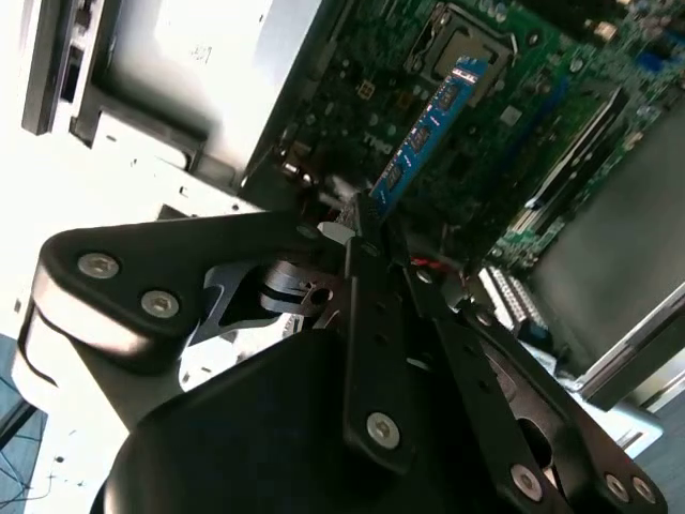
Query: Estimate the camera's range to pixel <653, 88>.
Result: 31.8 centimeters.
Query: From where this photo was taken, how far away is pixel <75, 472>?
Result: 166.3 centimeters.
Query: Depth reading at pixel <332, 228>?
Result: 13.7 centimeters.
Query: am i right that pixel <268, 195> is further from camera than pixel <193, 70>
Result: Yes.
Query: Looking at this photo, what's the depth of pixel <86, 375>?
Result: 7.0 centimeters.
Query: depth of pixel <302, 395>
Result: 7.3 centimeters.
